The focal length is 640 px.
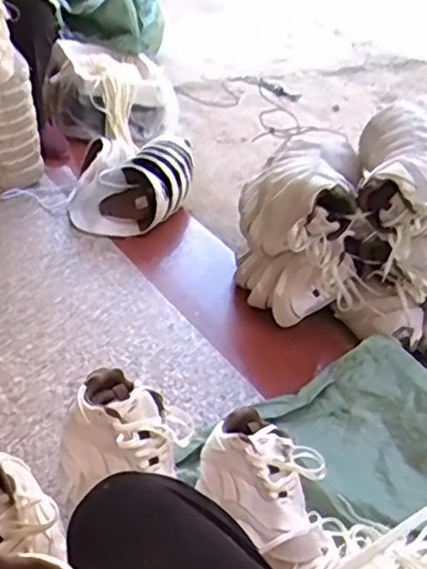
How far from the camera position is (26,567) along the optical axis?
1.324 ft

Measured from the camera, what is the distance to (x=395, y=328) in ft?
4.147

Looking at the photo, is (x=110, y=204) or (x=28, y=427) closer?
(x=28, y=427)

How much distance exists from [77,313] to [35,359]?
145mm

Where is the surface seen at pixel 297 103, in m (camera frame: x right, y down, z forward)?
(0.326, -0.702, 2.586)

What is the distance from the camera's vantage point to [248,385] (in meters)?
1.141

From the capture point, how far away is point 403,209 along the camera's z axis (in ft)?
3.796

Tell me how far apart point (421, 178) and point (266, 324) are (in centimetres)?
40.5

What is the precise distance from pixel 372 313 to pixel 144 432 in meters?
0.634

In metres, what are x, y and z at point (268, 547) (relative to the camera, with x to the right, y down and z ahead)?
(0.071, 0.342, 0.806)

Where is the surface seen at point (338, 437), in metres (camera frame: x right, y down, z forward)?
(0.209, 0.255, 1.055)

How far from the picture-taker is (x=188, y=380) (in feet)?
3.780

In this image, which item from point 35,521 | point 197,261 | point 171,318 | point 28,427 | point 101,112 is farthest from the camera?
point 101,112

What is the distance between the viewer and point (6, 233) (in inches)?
57.82

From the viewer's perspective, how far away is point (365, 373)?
1.166 m

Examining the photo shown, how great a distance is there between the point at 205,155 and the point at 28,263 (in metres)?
0.825

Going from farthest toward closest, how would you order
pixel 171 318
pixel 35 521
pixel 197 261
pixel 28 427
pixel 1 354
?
pixel 197 261 > pixel 171 318 > pixel 1 354 > pixel 28 427 > pixel 35 521

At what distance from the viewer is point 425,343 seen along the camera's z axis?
130.0 cm

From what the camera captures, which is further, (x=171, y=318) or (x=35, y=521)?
(x=171, y=318)

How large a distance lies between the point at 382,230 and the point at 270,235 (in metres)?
0.207

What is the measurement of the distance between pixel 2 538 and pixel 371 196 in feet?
2.786

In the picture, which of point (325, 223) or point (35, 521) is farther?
point (325, 223)

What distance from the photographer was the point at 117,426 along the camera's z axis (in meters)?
0.777
